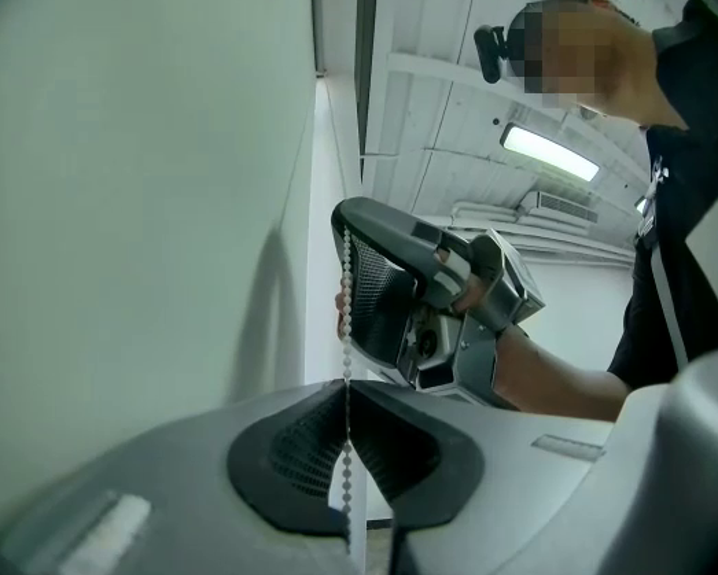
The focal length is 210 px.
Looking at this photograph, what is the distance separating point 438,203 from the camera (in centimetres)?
199.2

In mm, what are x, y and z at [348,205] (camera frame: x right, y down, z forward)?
(-7, -60, 144)

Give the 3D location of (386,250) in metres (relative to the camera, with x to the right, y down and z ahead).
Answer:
(0.019, -0.025, 0.140)

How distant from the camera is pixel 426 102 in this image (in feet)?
3.786

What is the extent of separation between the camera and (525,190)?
5.648 feet

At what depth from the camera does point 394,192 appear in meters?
1.896

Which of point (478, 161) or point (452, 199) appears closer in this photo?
point (478, 161)

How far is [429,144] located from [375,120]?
0.561 metres

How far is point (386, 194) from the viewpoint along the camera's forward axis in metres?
1.909

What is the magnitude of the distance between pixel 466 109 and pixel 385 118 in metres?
0.617

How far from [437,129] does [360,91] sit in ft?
2.159

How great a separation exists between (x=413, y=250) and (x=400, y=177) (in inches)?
75.19

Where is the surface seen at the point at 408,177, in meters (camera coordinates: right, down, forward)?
(0.461, -0.996, 1.740)

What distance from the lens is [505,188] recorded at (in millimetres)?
1745

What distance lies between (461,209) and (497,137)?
733 mm

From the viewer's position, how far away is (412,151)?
59.67 inches

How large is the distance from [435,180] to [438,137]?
0.417 metres

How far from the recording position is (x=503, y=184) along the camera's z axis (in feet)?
5.601

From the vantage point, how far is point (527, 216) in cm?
177.4
